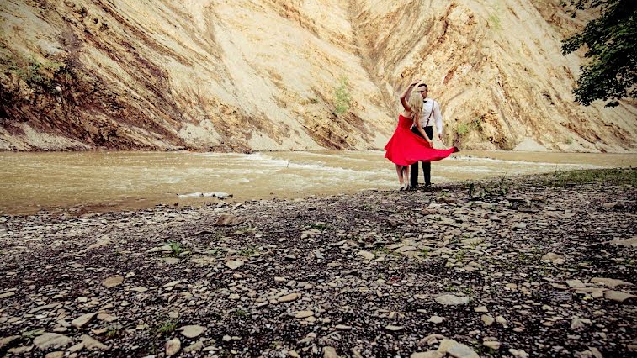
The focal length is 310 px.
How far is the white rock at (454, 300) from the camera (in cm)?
295.5
